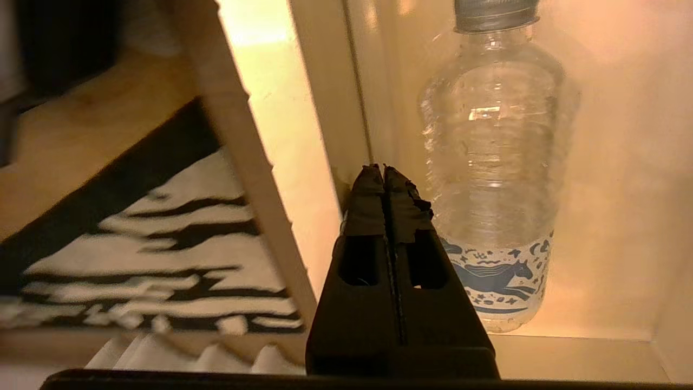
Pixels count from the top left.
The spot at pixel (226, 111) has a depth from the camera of 56.4 cm.
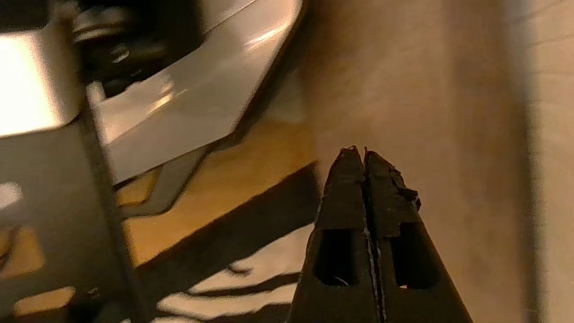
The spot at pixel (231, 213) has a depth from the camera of 69.6 cm.
